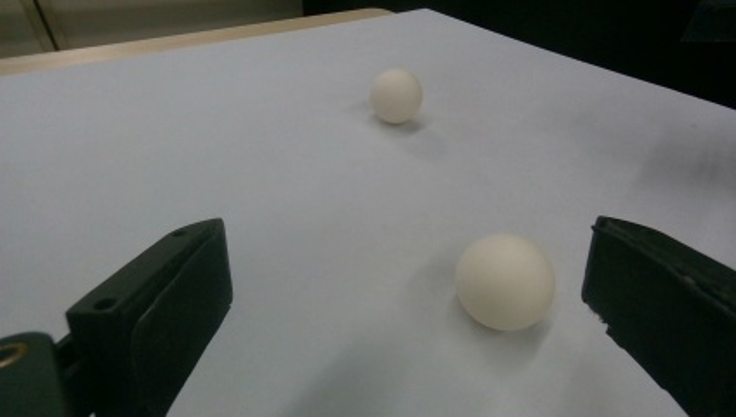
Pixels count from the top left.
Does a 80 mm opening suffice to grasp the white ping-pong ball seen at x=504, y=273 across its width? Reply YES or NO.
YES

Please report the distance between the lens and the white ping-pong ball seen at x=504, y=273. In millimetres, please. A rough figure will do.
144 mm

